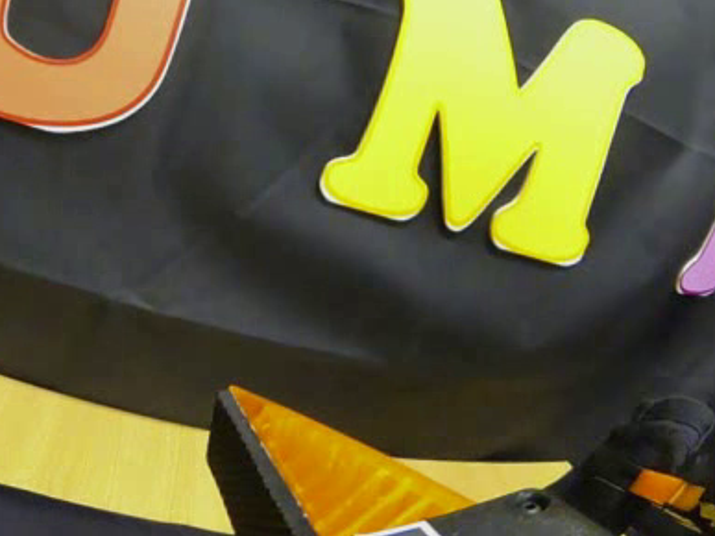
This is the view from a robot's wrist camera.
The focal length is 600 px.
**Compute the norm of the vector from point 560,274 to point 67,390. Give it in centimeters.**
57.4

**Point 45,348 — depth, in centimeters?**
54.5

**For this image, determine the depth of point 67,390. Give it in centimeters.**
58.6

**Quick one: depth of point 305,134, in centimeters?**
52.6

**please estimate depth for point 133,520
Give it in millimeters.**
457

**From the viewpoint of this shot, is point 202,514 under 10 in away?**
no

